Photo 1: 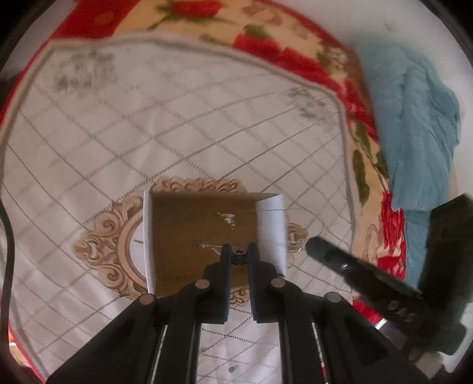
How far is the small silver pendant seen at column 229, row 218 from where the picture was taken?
27.8 cm.

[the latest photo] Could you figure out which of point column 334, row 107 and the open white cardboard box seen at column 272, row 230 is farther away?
Point column 334, row 107.

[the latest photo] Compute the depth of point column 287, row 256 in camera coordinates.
23.5 cm.

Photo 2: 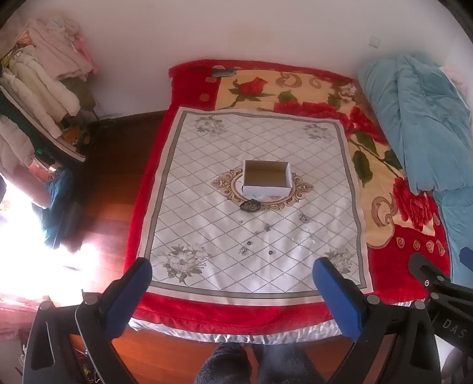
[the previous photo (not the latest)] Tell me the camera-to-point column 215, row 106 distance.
29.6 cm.

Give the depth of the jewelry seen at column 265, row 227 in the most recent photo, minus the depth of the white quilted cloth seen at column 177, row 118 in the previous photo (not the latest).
41.3 cm.

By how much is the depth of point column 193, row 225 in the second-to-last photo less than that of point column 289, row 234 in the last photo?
40.4 cm.

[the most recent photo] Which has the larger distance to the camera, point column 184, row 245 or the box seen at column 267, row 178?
The box seen at column 267, row 178.

